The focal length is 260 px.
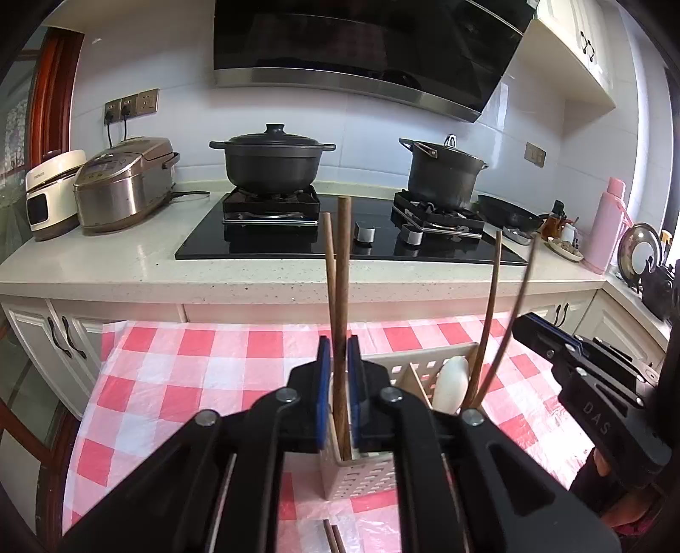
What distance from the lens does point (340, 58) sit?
1.804 feet

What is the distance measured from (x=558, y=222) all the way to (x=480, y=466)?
1.19 metres

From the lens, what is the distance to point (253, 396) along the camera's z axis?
301 millimetres

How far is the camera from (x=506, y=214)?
81.3 centimetres

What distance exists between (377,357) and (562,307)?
84.1 cm

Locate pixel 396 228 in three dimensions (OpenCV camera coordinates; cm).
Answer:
(13.8, -12.5, 61.4)

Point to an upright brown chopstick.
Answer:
(342,277)

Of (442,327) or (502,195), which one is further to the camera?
(502,195)

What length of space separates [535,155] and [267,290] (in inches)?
54.79

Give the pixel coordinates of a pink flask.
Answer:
(608, 226)

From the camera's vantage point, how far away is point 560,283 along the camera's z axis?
523 millimetres

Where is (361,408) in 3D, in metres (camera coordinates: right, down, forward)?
(0.007, 0.038, 0.072)

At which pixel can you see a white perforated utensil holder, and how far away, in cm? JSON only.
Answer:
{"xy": [370, 481], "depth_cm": 16.1}

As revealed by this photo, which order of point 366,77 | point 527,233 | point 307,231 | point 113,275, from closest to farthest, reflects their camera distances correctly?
point 113,275 < point 307,231 < point 366,77 < point 527,233

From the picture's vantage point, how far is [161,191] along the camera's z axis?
572 mm

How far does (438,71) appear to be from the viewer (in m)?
0.58

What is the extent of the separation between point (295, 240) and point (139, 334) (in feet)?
1.11

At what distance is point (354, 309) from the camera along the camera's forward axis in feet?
1.43

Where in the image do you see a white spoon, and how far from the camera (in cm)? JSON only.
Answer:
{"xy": [453, 383], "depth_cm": 19.9}

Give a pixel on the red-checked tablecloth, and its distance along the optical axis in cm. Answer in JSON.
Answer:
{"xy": [170, 383], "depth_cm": 28.8}

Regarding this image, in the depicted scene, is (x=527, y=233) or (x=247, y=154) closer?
(x=247, y=154)

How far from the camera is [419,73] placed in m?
0.60

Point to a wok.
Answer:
(508, 211)
